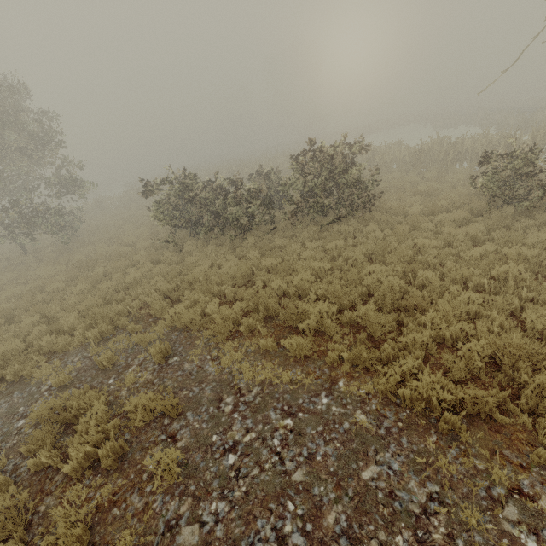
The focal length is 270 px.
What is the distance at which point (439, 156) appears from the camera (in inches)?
621

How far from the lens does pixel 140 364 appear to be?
22.1 ft

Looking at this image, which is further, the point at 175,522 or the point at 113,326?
the point at 113,326

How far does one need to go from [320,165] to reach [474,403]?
393 inches

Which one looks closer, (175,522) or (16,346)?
(175,522)

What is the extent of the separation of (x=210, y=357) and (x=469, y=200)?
11541mm

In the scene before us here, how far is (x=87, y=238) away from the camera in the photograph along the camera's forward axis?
1877cm

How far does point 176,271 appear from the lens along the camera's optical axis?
1009cm

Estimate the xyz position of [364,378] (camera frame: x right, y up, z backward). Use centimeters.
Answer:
(172, -198, -512)

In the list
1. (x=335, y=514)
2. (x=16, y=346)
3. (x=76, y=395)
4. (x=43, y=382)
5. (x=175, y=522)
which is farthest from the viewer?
(x=16, y=346)

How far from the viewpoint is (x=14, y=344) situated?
7.69 meters

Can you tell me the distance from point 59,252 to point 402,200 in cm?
1959

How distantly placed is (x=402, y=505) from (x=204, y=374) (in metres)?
4.14

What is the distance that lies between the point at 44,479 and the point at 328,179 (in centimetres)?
1111

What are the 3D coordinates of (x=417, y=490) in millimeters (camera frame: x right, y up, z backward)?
(1856, -2798, -3504)

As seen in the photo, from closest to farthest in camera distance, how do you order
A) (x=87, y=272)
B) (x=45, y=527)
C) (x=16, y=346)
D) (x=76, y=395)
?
(x=45, y=527) < (x=76, y=395) < (x=16, y=346) < (x=87, y=272)

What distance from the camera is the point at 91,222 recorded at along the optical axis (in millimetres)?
22938

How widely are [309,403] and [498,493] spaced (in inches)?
104

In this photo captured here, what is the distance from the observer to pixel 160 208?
38.9 feet

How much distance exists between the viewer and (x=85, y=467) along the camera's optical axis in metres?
4.67

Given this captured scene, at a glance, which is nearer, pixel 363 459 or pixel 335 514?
pixel 335 514

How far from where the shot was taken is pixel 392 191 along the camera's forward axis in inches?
579
